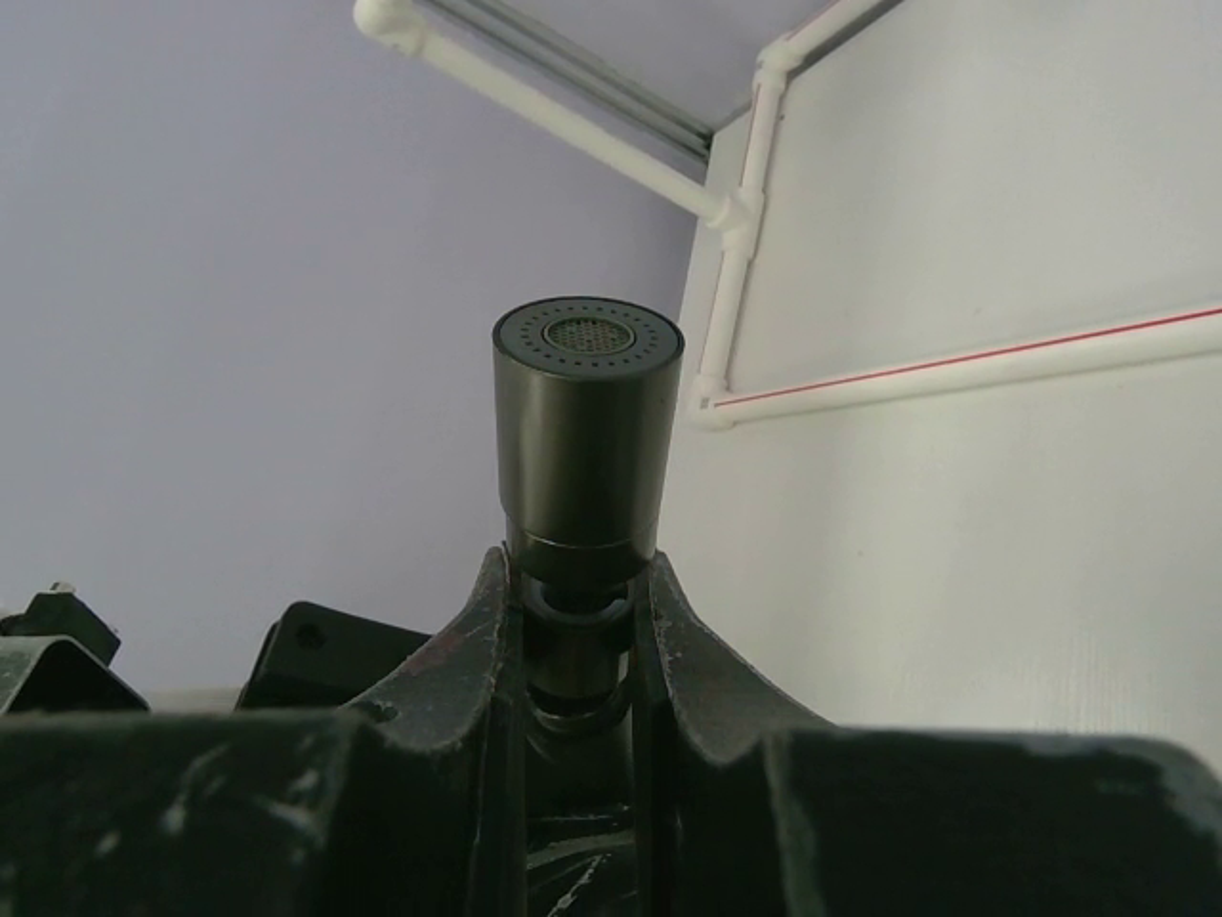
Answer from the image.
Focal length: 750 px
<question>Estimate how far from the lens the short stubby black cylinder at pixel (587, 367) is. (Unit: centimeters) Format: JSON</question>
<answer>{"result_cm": 10.1}</answer>
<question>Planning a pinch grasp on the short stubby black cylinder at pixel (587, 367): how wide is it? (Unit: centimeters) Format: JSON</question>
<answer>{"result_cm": 2.5}</answer>
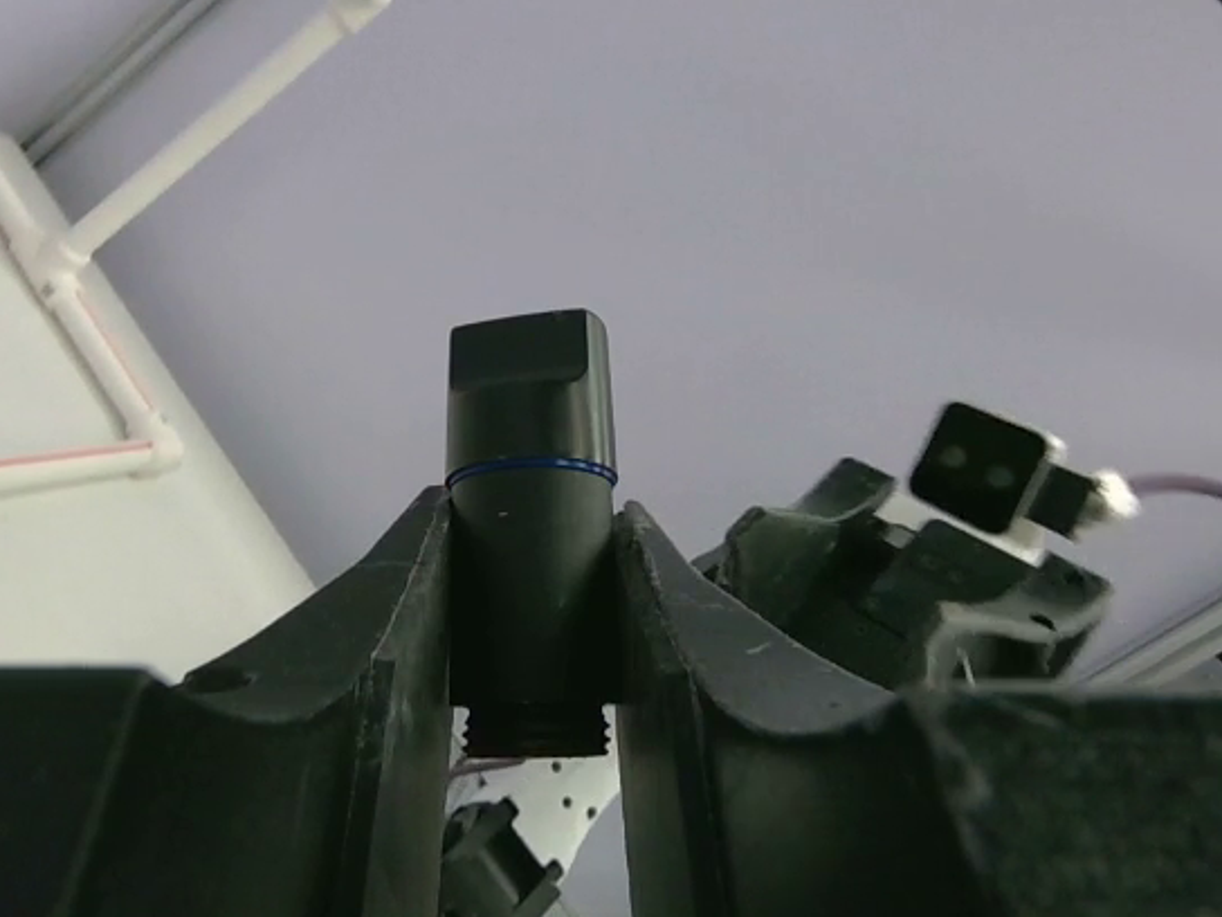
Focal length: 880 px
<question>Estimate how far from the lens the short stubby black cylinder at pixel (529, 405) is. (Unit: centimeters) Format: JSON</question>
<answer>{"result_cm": 12.7}</answer>
